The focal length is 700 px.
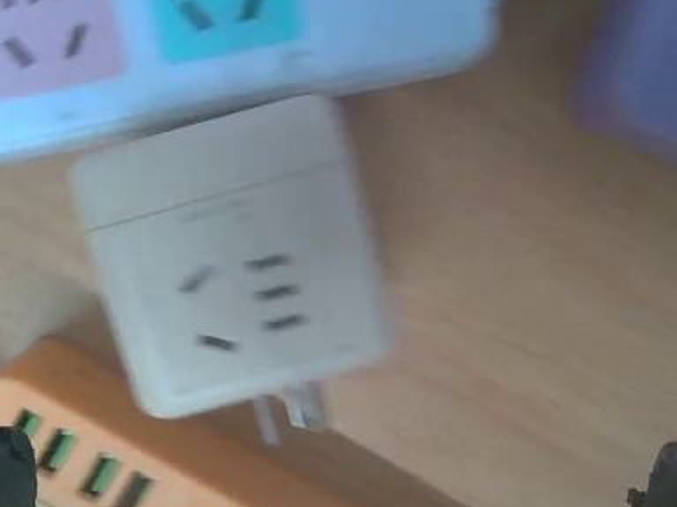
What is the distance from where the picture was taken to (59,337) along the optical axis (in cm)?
19.6

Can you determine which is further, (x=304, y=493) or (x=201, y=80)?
(x=304, y=493)

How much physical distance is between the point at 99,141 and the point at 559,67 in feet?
0.411

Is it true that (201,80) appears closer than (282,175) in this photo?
No

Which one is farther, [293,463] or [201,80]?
[293,463]

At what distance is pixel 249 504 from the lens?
0.578 feet

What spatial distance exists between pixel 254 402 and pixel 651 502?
5.16 inches

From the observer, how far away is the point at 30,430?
17.1 centimetres

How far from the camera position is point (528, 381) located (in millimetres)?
204

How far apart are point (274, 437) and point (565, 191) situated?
0.109 metres

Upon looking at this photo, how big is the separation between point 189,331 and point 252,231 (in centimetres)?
2.4

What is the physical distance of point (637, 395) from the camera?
20.6cm

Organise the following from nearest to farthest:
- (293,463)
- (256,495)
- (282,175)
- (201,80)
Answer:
(282,175) → (201,80) → (256,495) → (293,463)

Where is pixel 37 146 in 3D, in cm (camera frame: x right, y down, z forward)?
(-7.2, -2.5, 16.4)

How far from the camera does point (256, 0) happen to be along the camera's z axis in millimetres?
157

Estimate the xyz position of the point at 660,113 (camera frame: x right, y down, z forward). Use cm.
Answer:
(7.7, -3.3, 16.4)

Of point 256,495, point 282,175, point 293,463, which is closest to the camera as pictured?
point 282,175

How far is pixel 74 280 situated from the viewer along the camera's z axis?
0.637ft

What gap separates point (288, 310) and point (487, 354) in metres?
0.083

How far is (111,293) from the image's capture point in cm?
14.0

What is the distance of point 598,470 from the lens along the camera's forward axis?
0.684 feet

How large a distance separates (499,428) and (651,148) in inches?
3.53

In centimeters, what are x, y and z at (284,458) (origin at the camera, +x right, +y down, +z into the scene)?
(-1.6, 6.0, 20.4)
